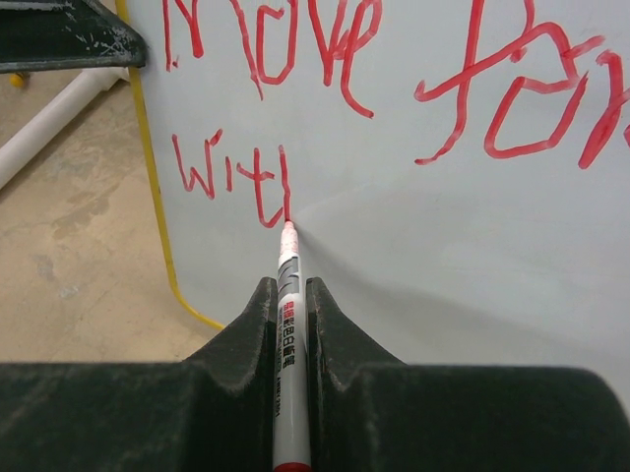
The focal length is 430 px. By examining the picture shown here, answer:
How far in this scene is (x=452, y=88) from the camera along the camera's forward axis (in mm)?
149

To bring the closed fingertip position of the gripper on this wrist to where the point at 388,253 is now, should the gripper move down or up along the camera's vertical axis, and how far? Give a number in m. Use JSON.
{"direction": "up", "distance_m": 0.020}

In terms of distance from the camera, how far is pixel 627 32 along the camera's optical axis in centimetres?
12.1

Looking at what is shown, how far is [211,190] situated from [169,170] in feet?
0.096

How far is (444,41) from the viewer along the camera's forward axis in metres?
0.143

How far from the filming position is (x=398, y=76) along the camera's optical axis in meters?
0.155

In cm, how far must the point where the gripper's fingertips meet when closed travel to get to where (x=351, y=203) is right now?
6.6

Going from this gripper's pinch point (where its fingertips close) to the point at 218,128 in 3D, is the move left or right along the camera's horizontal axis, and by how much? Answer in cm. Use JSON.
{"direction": "left", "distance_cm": 4.0}

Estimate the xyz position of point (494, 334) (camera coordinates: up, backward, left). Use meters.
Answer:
(-0.044, -0.191, -0.080)

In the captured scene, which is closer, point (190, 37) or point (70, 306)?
point (190, 37)

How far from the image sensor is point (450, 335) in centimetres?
20.4

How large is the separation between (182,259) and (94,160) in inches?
8.53

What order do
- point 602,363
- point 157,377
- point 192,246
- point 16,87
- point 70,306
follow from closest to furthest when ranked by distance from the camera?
point 157,377 < point 602,363 < point 192,246 < point 70,306 < point 16,87

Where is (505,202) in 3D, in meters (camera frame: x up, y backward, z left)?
(0.012, -0.160, -0.070)

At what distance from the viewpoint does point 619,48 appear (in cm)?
12.3

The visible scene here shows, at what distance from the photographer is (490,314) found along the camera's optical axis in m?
0.187

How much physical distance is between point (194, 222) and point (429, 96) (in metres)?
0.155

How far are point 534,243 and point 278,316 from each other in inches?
4.31

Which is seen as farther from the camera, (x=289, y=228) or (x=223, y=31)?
(x=289, y=228)

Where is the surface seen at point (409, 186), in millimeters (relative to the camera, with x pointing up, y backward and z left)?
(20, -175, -38)

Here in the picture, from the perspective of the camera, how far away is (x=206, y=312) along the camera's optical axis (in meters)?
0.293

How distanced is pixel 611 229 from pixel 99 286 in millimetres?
348

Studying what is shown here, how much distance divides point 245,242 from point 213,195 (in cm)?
3.2

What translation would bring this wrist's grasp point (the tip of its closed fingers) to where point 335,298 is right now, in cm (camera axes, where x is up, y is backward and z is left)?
(-0.5, -7.9, -1.8)

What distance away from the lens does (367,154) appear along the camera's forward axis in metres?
0.177

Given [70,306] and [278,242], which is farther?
[70,306]

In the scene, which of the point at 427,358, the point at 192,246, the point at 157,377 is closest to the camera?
the point at 157,377
